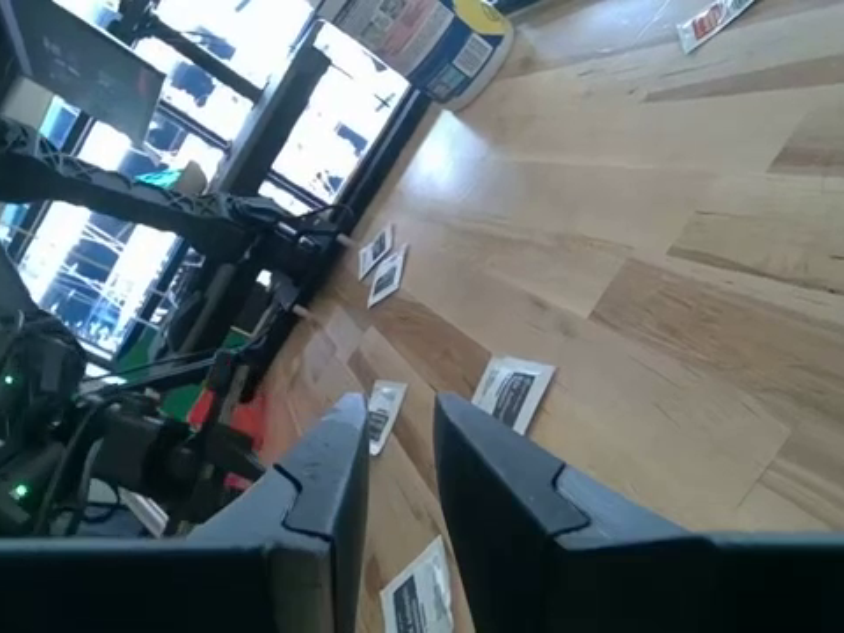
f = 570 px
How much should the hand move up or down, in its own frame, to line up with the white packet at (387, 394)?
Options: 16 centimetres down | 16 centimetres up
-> 16 centimetres down
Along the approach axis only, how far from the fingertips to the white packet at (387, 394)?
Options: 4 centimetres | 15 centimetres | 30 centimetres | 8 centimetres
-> 30 centimetres
